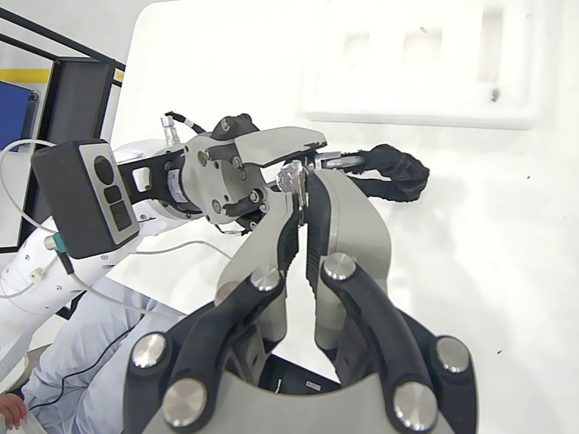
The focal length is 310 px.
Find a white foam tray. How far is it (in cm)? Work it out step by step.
Pixel: (437, 45)
Endpoints: (317, 36), (544, 45)
Size in the image = √((544 - 317)² + (45 - 36)²) = 227 px
Real size ≈ 29.6 cm
Distance from the camera = focal length · real size / size in the image = 310 · 29.6 / 227 = 40.4 cm
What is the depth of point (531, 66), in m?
0.353
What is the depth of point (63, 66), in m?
1.038
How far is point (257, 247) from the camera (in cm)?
10.1
